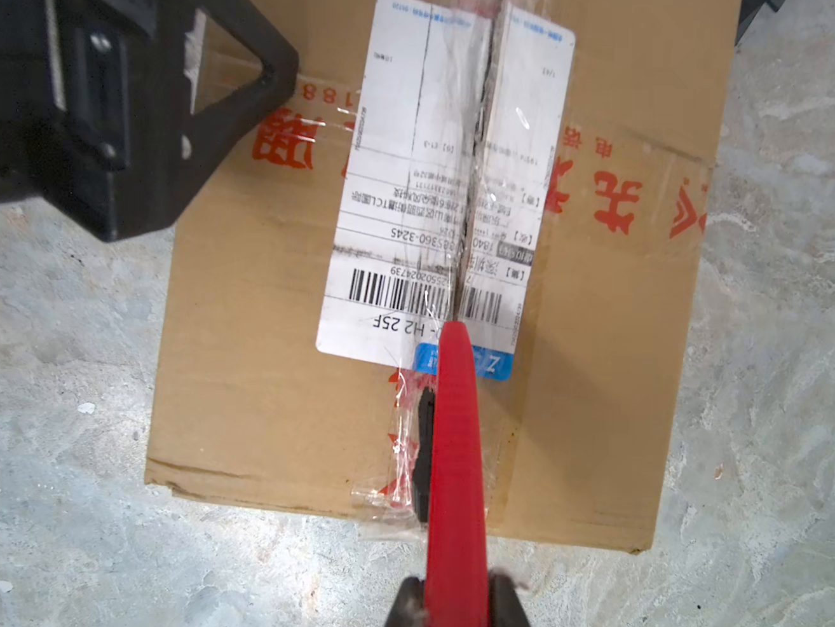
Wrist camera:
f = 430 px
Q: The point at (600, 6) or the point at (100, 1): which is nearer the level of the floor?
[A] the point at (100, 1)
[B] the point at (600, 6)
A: B
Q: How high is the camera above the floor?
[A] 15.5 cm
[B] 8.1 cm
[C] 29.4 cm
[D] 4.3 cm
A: C
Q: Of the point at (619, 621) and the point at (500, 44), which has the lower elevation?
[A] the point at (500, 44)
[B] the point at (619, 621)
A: B
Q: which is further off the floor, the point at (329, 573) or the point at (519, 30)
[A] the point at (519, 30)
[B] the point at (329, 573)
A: A
